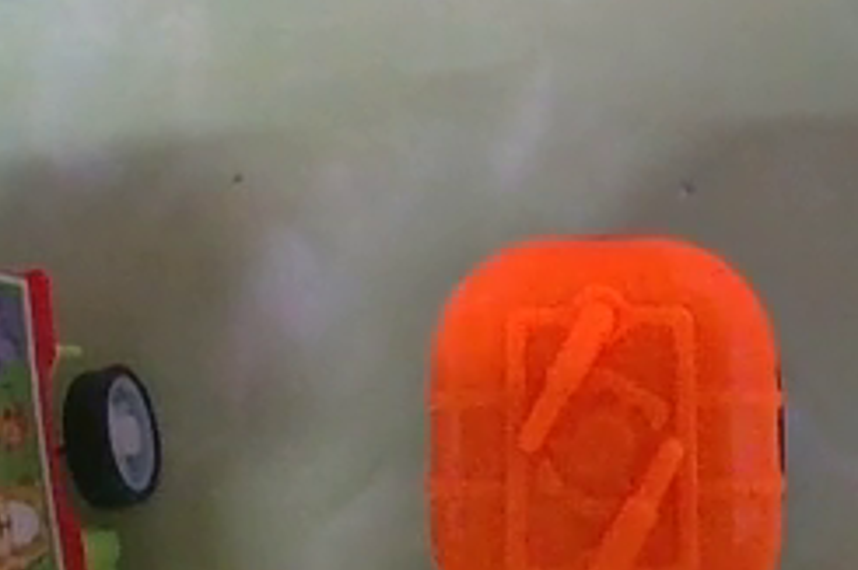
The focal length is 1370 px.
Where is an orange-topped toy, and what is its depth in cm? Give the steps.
Position in the image: (607, 368)
Endpoints: (433, 541), (779, 535)
Span in the image = sqrt((779 - 433)**2 + (541 - 535)**2) = 346 px
Actual span ~ 2.4 cm
Distance = focal length * actual span / span in the image = 1370 * 2.4 / 346 = 9.5 cm
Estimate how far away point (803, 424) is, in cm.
12.7
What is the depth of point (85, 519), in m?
0.127
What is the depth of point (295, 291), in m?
0.134
